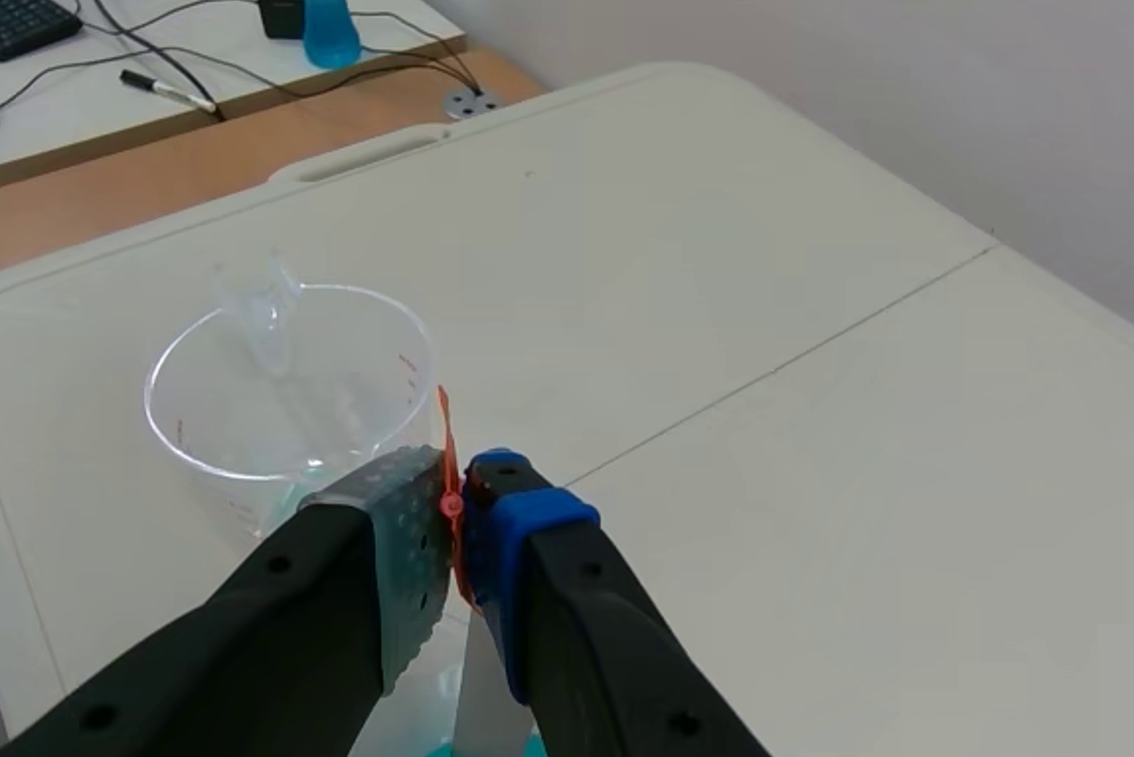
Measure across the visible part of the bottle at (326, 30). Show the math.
Physical span ≈ 6.1 cm
Edge pixels: (305, 30), (356, 30)
Apparent span = 356 - 305 = 51 px
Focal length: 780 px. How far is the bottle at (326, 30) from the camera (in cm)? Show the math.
Depth = focal length × physical span / apparent span = 780 × 6.1 / 51 = 93.3 cm
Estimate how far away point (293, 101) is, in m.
0.910
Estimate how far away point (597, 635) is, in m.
0.077
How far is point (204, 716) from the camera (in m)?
0.069
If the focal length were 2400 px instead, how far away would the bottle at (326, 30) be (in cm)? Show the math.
Depth = focal length × physical span / apparent span = 2400 × 6.1 / 51 = 287.1 cm
